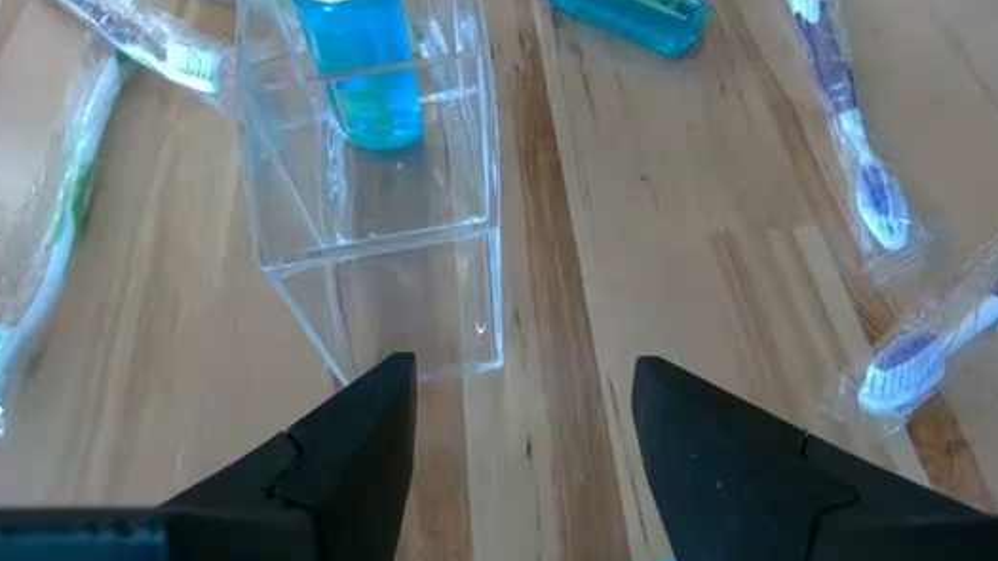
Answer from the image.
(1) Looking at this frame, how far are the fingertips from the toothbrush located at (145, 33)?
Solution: 267 mm
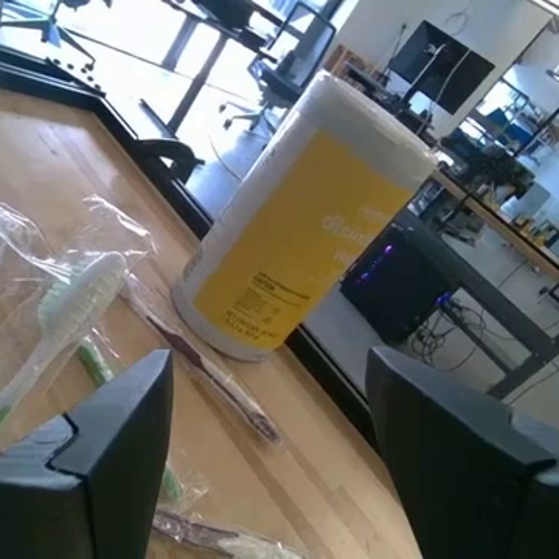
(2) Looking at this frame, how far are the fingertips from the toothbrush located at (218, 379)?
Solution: 269 mm
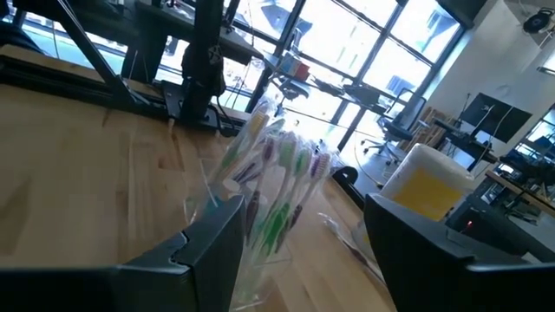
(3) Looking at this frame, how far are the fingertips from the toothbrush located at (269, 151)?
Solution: 210 mm
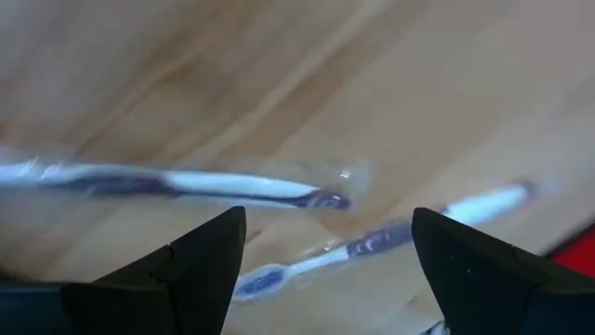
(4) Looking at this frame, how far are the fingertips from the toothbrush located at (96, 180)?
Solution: 87 mm
